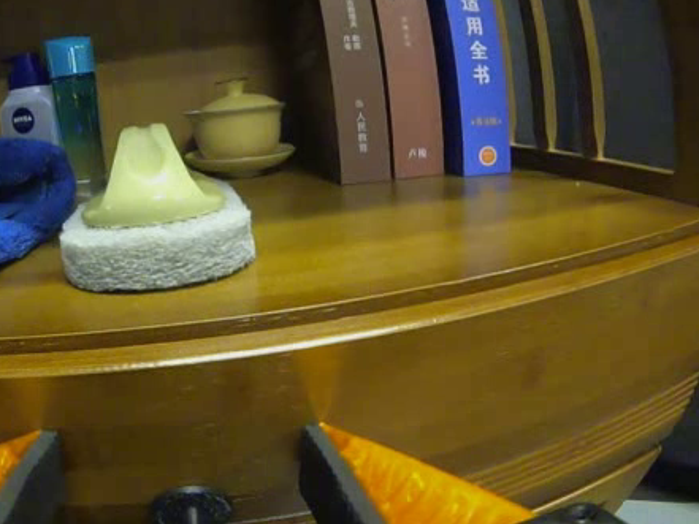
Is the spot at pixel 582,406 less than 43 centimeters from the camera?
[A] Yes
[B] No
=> [A]
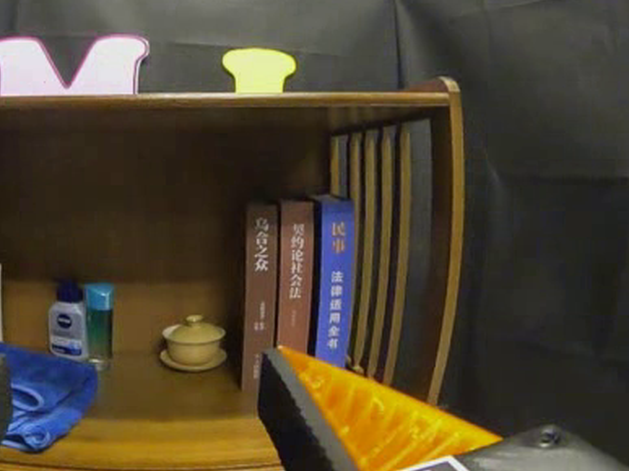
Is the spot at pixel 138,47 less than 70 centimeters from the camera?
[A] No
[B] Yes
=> [A]
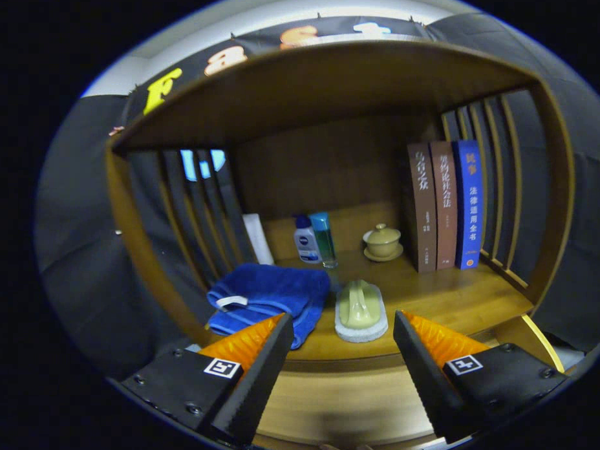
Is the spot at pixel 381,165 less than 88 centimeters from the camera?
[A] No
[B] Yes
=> [B]
